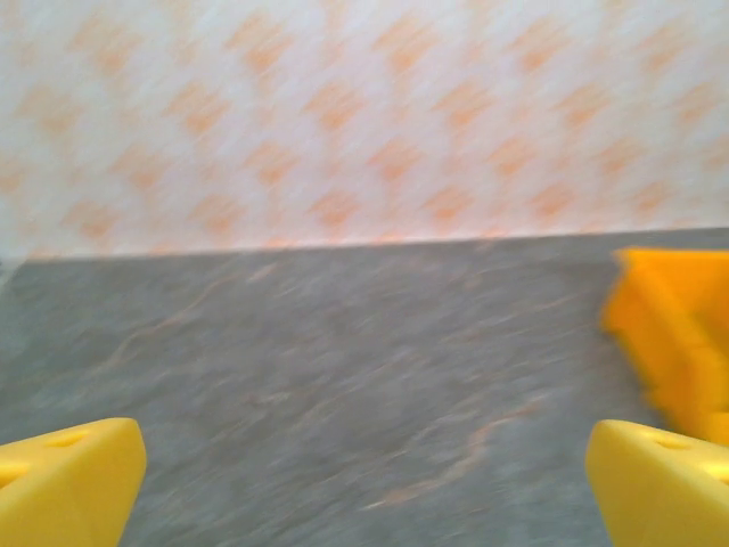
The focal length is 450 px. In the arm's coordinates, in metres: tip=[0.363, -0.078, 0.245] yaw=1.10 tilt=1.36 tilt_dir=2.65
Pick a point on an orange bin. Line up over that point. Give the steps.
Orange bin: at (677, 331)
Going straight down, the gripper lands: below the image
Error right in the image: about 0.255 m
Error up in the image: about 0.196 m
Image right, in the arm's axes = (cos(yaw), sin(yaw)) = (cos(1.10), sin(1.10)) = (0.454, 0.891)
Image up, in the arm's axes = (-sin(yaw), cos(yaw)) = (-0.891, 0.454)
Move = error right * image right + error up * image up = 0.255 * (0.454, 0.891) + 0.196 * (-0.891, 0.454) = (-0.059, 0.316) m
New position = tip + move = (0.363, -0.078) + (-0.059, 0.316) = (0.304, 0.238) m
Distance to move = sqrt((-0.059)^2 + 0.316^2) = 0.321 m
Already lined up (within 0.02 m)? 0.321 >= 0.02, so no
